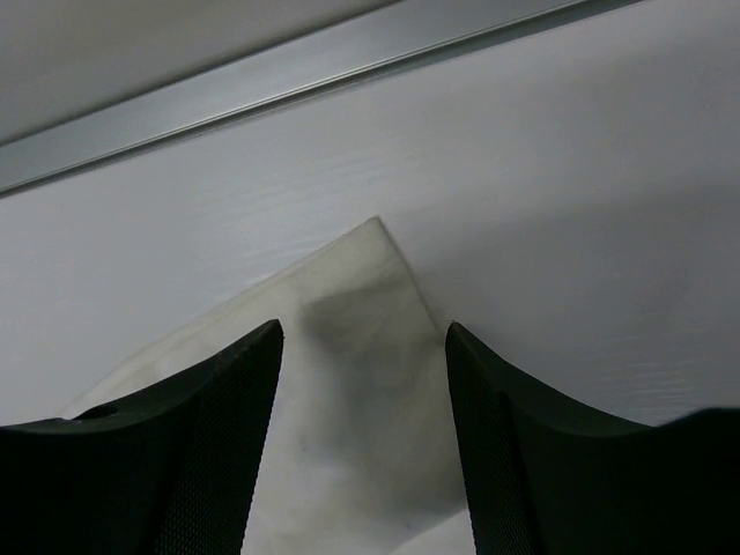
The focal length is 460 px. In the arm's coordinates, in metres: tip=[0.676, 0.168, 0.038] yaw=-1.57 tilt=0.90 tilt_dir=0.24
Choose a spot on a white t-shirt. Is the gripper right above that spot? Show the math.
White t-shirt: pixel (347, 382)
Where the gripper would land: (373, 328)
Error right in the picture ≈ -0.010 m
Error up in the picture ≈ -0.020 m
Picture right, in the arm's axes = (cos(yaw), sin(yaw)) = (cos(-1.57), sin(-1.57)) = (0.001, -1.000)
Picture up, in the arm's axes = (-sin(yaw), cos(yaw)) = (1.000, 0.001)
Move = error right * picture right + error up * picture up = -0.010 * (0.001, -1.000) + (-0.020) * (1.000, 0.001) = (-0.020, 0.010) m
Target = tip + move = (0.676, 0.168) + (-0.020, 0.010) = (0.656, 0.178) m
Distance to move = sqrt((-0.020)^2 + 0.010^2) = 0.022 m
Lined up (within 0.02 m)? 0.022 >= 0.02, so no
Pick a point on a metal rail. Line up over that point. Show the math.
Metal rail: pixel (289, 81)
Where the gripper would land: (373, 328)
Error right in the picture ≈ -0.033 m
Error up in the picture ≈ 0.089 m
Picture right, in the arm's axes = (cos(yaw), sin(yaw)) = (cos(-1.57), sin(-1.57)) = (0.001, -1.000)
Picture up, in the arm's axes = (-sin(yaw), cos(yaw)) = (1.000, 0.001)
Move = error right * picture right + error up * picture up = -0.033 * (0.001, -1.000) + 0.089 * (1.000, 0.001) = (0.089, 0.033) m
Target = tip + move = (0.676, 0.168) + (0.089, 0.033) = (0.765, 0.201) m
Distance to move = sqrt(0.089^2 + 0.033^2) = 0.095 m
Lined up before the move (within 0.02 m)? 0.095 >= 0.02, so no
